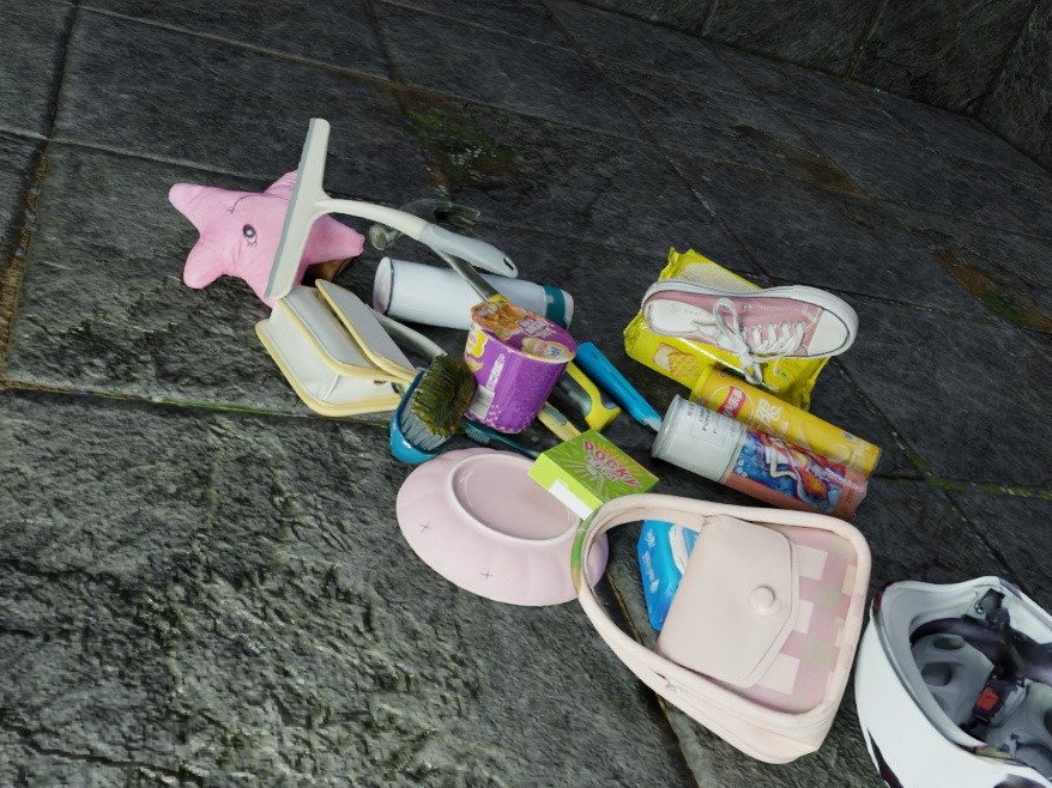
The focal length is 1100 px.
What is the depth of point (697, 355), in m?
1.277
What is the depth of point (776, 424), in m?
1.176
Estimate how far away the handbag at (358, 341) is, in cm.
109.5
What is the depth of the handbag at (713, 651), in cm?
86.8
